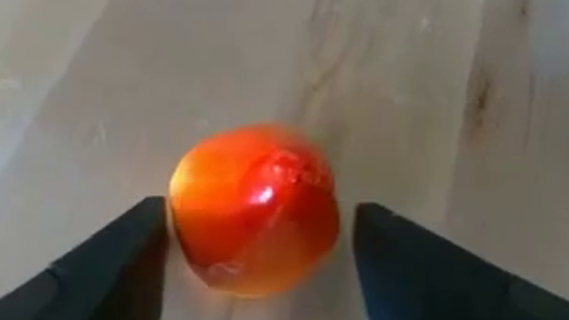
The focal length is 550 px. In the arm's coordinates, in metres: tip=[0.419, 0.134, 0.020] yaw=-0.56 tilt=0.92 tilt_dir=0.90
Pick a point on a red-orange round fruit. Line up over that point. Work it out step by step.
Red-orange round fruit: pixel (254, 206)
Spot straight below the gripper: (262, 235)
Offset right in the image: about -0.005 m
Offset up in the image: about -0.002 m
Image right, in the arm's axes = (cos(yaw), sin(yaw)) = (cos(-0.56), sin(-0.56)) = (0.847, -0.531)
Image up, in the arm's axes = (-sin(yaw), cos(yaw)) = (0.531, 0.847)
Move = offset right * image right + offset up * image up = -0.005 * (0.847, -0.531) + (-0.002) * (0.531, 0.847) = (-0.005, 0.001) m
New position = tip + move = (0.419, 0.134) + (-0.005, 0.001) = (0.414, 0.135) m
Length of the move = sqrt((-0.005)^2 + 0.001^2) = 0.005 m
Lined up before the move (within 0.02 m)? 0.005 < 0.02, so yes
